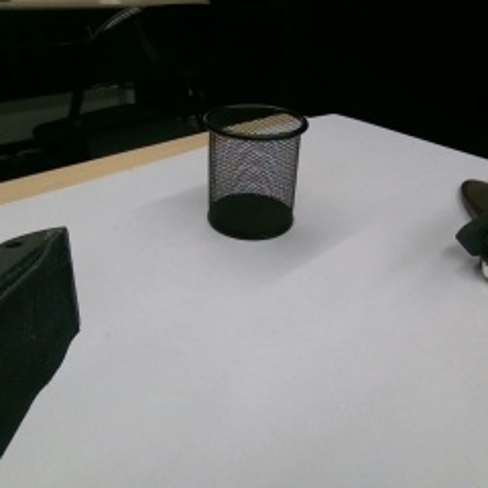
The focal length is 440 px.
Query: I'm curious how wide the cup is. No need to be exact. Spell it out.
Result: seven centimetres
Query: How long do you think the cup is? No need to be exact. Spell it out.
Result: thirteen centimetres
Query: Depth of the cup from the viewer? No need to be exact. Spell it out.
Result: thirty-seven centimetres
